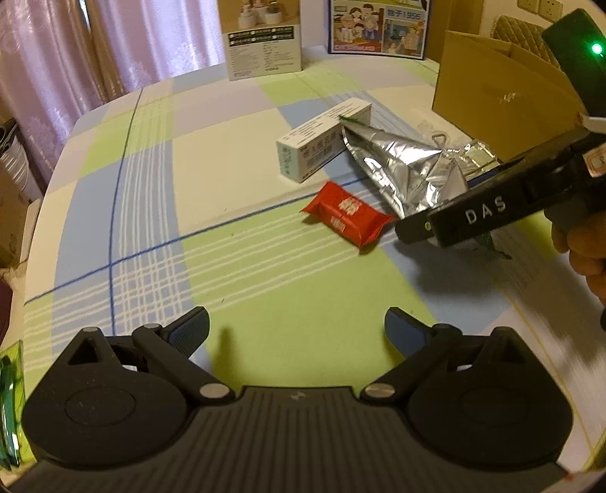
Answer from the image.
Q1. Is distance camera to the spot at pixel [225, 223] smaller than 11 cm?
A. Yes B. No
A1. B

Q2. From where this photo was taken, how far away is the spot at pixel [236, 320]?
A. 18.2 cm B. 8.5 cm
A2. A

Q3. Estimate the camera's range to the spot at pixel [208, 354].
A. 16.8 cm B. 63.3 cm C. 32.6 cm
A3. A

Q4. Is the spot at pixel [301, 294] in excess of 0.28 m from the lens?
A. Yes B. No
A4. B

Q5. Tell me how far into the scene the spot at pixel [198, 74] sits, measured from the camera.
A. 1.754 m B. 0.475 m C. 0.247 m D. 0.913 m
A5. B

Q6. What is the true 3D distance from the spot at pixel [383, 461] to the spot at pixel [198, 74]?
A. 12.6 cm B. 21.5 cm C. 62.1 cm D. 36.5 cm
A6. C

